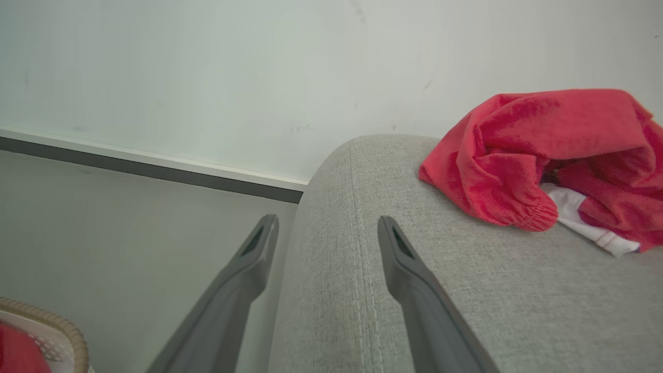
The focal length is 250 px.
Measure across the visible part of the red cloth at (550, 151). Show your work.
Physical size ≈ 8.7 cm
Opposite edges: (536, 231), (562, 90)
Size in pixels = √((562 − 536)² + (231 − 90)²) = 143 px
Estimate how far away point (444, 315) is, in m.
0.064
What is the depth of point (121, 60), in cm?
45.5
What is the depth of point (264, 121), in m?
0.531
